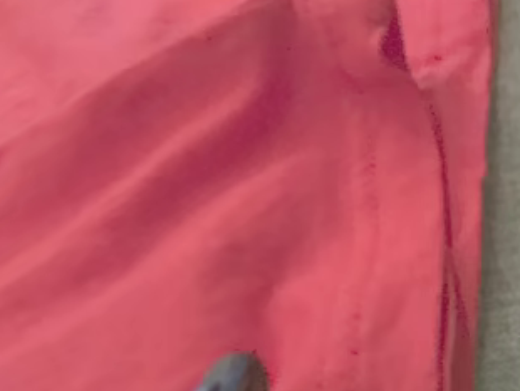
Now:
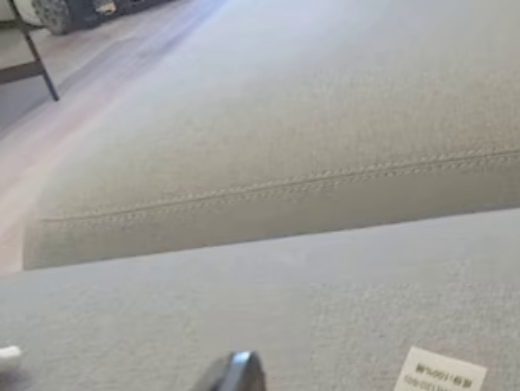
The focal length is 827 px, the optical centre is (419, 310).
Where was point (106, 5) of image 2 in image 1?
out of view
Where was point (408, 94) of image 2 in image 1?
out of view
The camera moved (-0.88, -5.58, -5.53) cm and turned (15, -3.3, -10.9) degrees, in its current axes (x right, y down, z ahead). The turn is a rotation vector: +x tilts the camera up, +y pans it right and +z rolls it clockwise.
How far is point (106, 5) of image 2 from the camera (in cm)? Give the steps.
Same point in image 1: out of view, so can't triangulate
Depth: about 318.0 cm
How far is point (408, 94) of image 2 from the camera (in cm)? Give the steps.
Same point in image 1: out of view, so can't triangulate
Depth: about 64.1 cm
